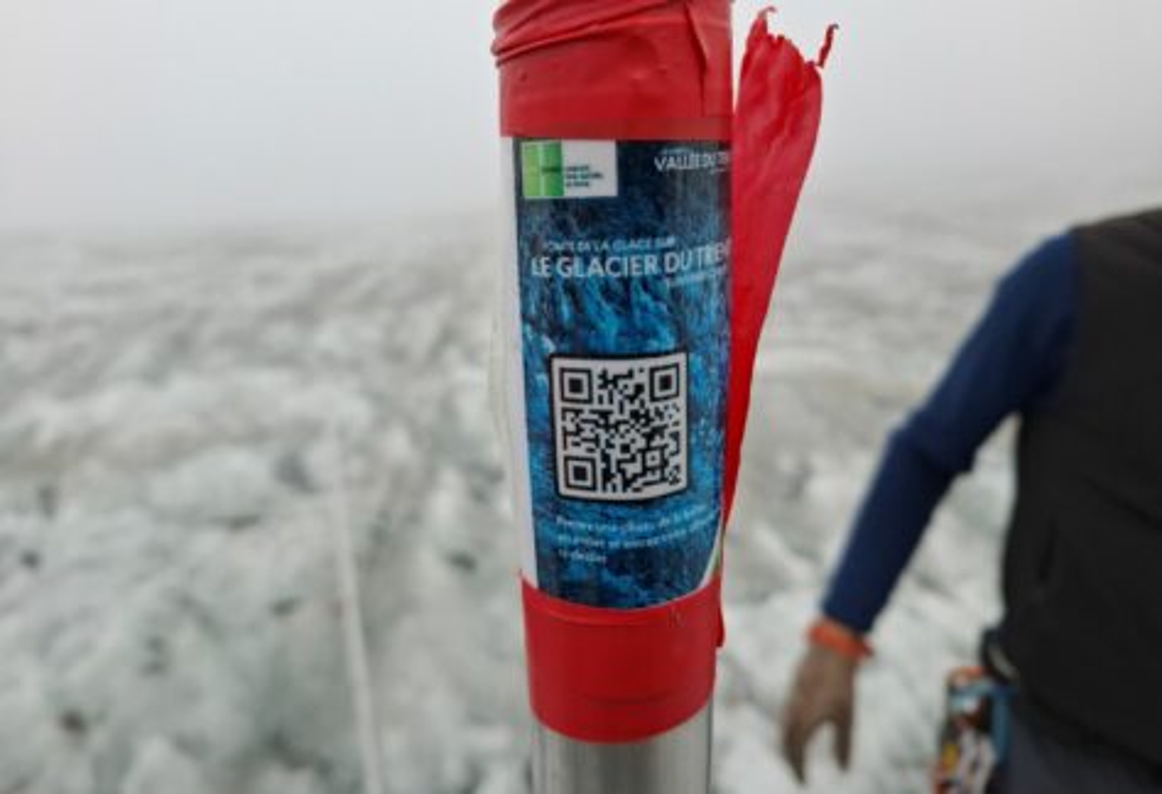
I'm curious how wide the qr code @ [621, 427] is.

4.4 cm.

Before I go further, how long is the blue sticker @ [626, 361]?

14.0 cm.

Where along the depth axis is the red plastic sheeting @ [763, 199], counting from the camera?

36.0 cm.

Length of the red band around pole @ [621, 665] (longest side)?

6.3 cm.

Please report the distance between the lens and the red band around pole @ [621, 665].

36.3 cm.

